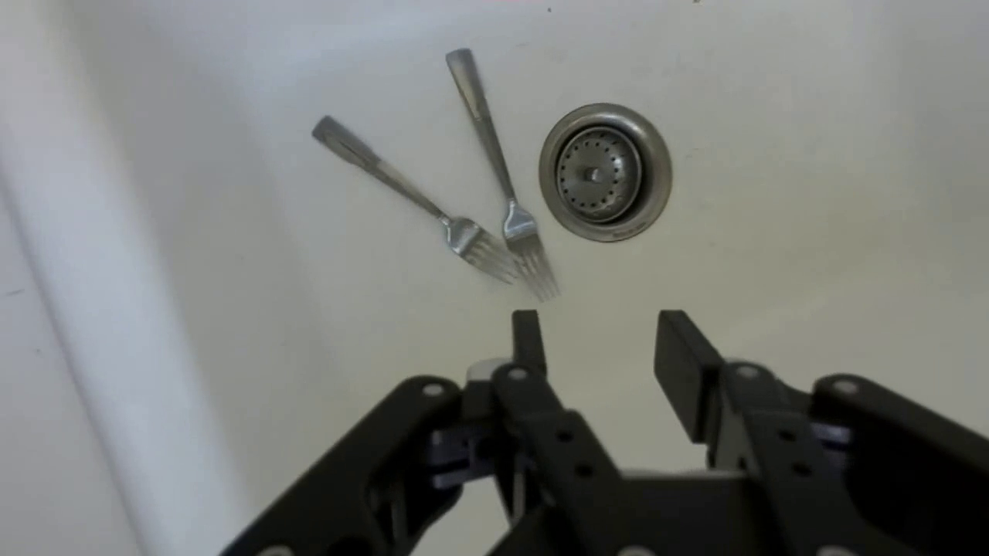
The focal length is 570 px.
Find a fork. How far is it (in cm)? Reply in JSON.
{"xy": [472, 242], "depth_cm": 44.2}
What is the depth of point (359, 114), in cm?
42.8
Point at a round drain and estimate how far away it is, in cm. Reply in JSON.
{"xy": [606, 172], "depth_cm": 47.7}
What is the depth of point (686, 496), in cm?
9.1
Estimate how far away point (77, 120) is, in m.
0.222
